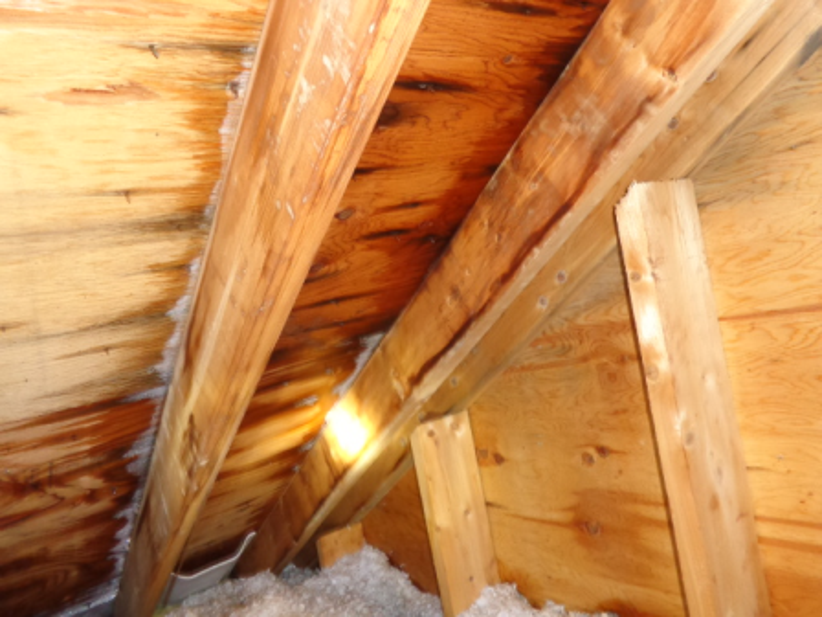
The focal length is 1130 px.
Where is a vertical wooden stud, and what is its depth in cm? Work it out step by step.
Location: (340, 544)
Edge pixels: (320, 557), (362, 529)
Size in the image = sqrt((362 - 320)^2 + (557 - 529)^2) = 50 px
True size ≈ 9.5 cm
Depth = focal length * true size / size in the image = 1130 * 9.5 / 50 = 214.7 cm
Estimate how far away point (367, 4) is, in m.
1.17
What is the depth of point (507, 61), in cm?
136.8
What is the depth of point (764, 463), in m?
1.52
